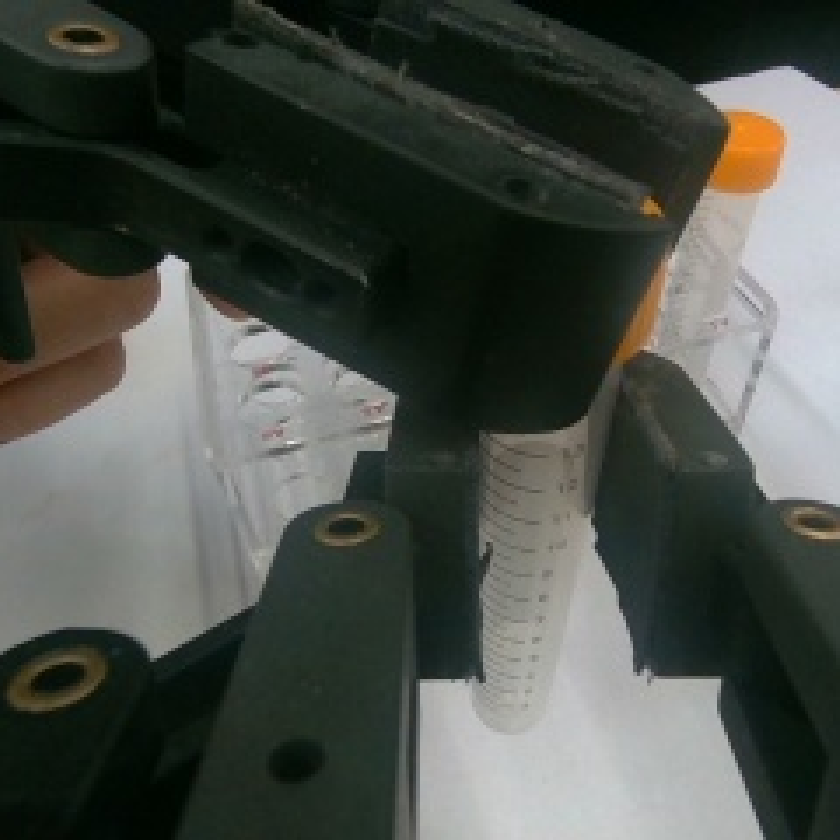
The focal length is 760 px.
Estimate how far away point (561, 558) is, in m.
0.099
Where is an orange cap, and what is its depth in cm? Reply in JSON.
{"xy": [747, 166], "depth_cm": 17.1}
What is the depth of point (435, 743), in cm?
19.9
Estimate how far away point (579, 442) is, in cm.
8.7
